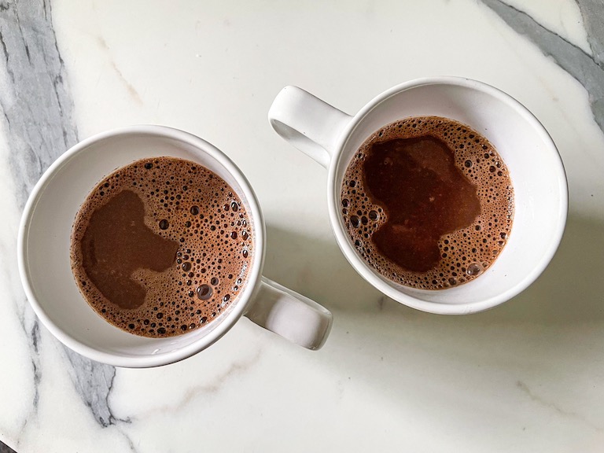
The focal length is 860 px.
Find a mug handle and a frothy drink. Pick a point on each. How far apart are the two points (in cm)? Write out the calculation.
Mug handle: pixel (290, 314), depth ~ 32.9 cm
Frothy drink: pixel (162, 247), depth ~ 36.6 cm
Difference in the image plane ~ 6.1 cm
Depth difference = 36.6 - 32.9 = 3.7 cm
Straight-line distance = sqrt(difference in the image plane**2 + depth difference**2) = sqrt(6.1**2 + 3.7**2) = 7.1 cm
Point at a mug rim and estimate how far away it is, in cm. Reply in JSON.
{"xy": [199, 341], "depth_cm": 31.4}
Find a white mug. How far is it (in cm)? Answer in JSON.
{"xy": [65, 291], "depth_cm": 34.7}
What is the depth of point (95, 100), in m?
0.400
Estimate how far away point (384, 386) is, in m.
0.388
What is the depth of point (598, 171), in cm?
38.9
